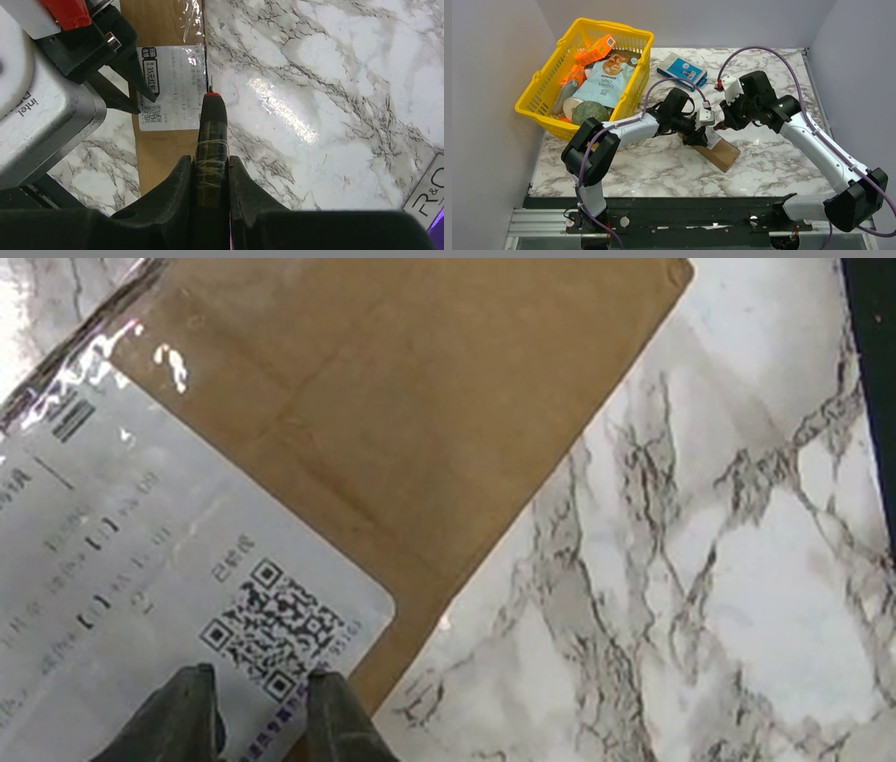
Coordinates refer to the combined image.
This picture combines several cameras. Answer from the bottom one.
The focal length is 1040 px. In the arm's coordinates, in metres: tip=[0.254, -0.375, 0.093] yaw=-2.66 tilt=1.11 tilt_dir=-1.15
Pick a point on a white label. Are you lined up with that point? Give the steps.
White label: at (85, 635)
Spot straight below the gripper: (257, 699)
Gap right in the image ≈ -0.025 m
Gap up in the image ≈ 0.008 m
Image right, in the arm's axes = (cos(yaw), sin(yaw)) = (cos(-2.66), sin(-2.66)) = (-0.886, -0.463)
Image up, in the arm's axes = (-sin(yaw), cos(yaw)) = (0.463, -0.886)
Move = gap right × image right + gap up × image up = -0.025 × (-0.886, -0.463) + 0.008 × (0.463, -0.886) = (0.026, 0.004) m
Target = tip + move = (0.254, -0.375) + (0.026, 0.004) = (0.280, -0.371) m
Distance to move = √(0.026² + 0.004²) = 0.026 m
Lined up (within 0.02 m)? 0.026 ≥ 0.02, so no
